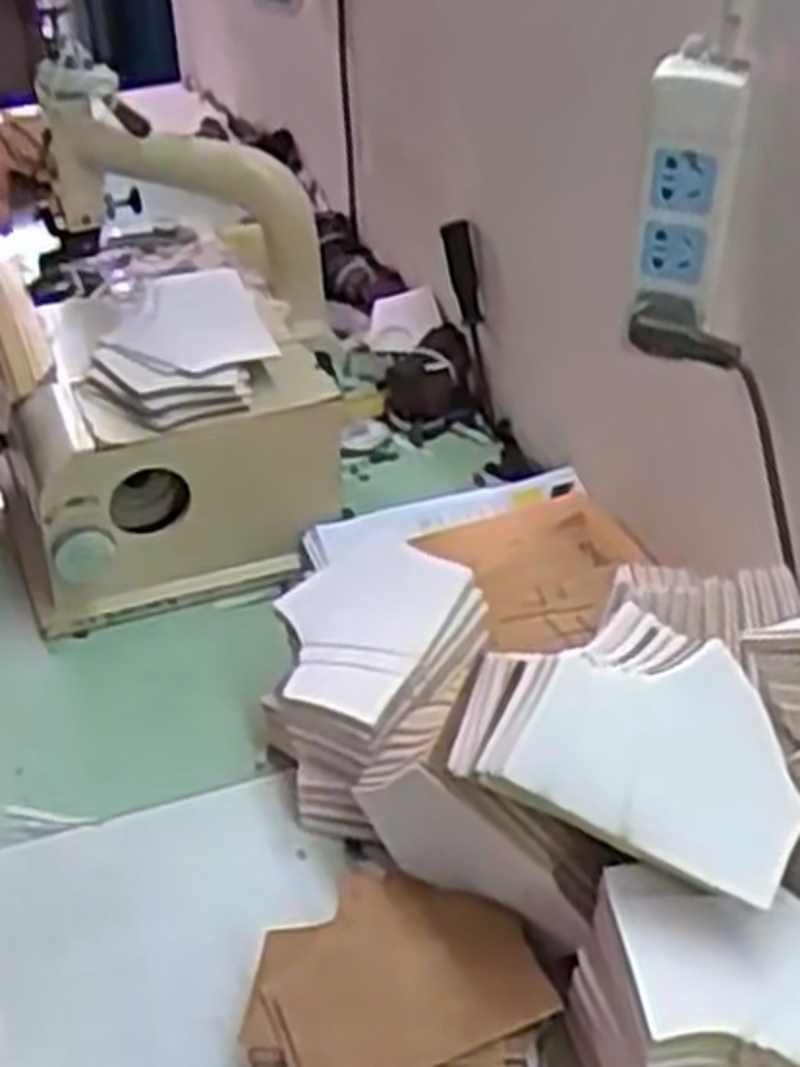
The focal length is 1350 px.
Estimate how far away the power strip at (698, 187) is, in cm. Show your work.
Edge pixels: (715, 47), (698, 324)
True size ≈ 15.2 cm
Apparent size = sqrt((715 - 698)^2 + (324 - 47)^2) = 278 px
Depth = focal length * true size / apparent size = 1350 * 15.2 / 278 = 73.8 cm
